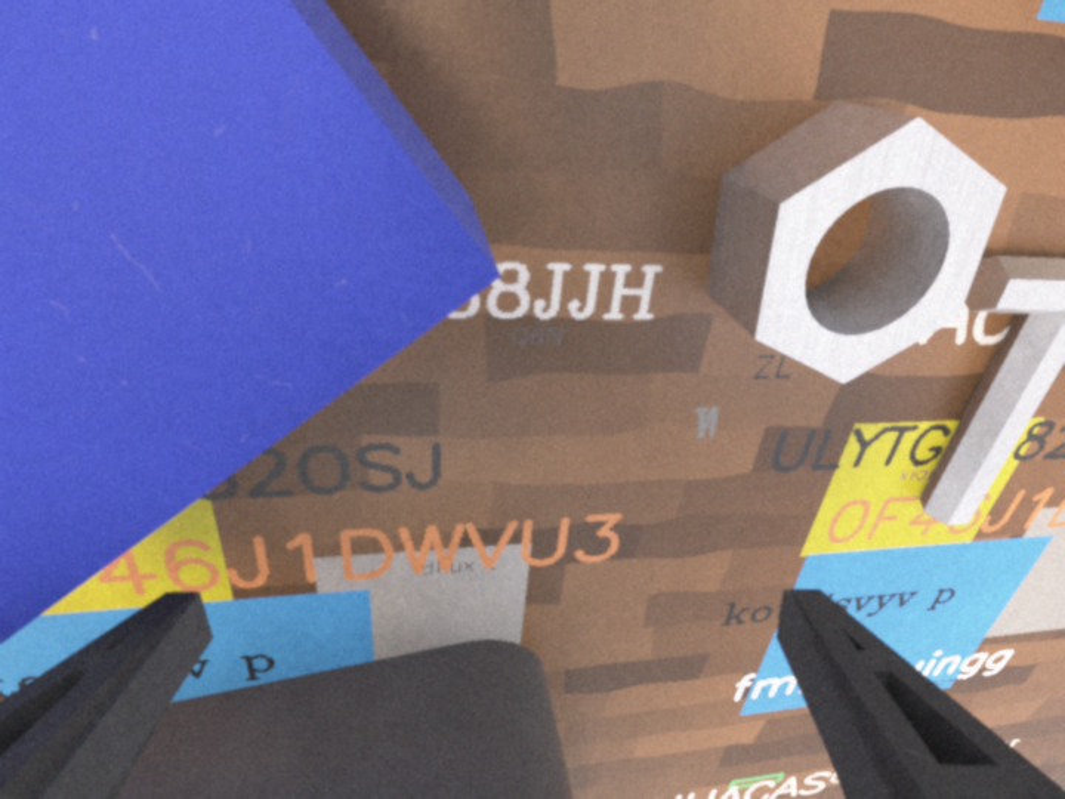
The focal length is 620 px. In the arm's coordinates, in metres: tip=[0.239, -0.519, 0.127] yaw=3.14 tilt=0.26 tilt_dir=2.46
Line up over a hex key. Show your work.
Hex key: at (1002, 381)
Spot straight below the gripper: (468, 483)
Error right in the picture: about 0.101 m
Error up in the picture: about 0.010 m
Picture right, in the arm's axes = (cos(yaw), sin(yaw)) = (cos(3.14), sin(3.14)) = (-1.000, 0.002)
Picture up, in the arm's axes = (-sin(yaw), cos(yaw)) = (-0.002, -1.000)
Move = error right * picture right + error up * picture up = 0.101 * (-1.000, 0.002) + 0.010 * (-0.002, -1.000) = (-0.101, -0.010) m
Target = tip + move = (0.239, -0.519) + (-0.101, -0.010) = (0.138, -0.529) m
Length of the move = sqrt((-0.101)^2 + (-0.010)^2) = 0.101 m
Already lined up (within 0.02 m)? 0.101 >= 0.02, so no
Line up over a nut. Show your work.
Nut: at (892, 256)
Spot straight below the gripper: (468, 483)
Error right in the picture: about 0.068 m
Error up in the picture: about 0.038 m
Picture right, in the arm's axes = (cos(yaw), sin(yaw)) = (cos(3.14), sin(3.14)) = (-1.000, 0.002)
Picture up, in the arm's axes = (-sin(yaw), cos(yaw)) = (-0.002, -1.000)
Move = error right * picture right + error up * picture up = 0.068 * (-1.000, 0.002) + 0.038 * (-0.002, -1.000) = (-0.068, -0.038) m
Target = tip + move = (0.239, -0.519) + (-0.068, -0.038) = (0.171, -0.557) m
Length of the move = sqrt((-0.068)^2 + (-0.038)^2) = 0.078 m
Already lined up (within 0.02 m)? 0.078 >= 0.02, so no
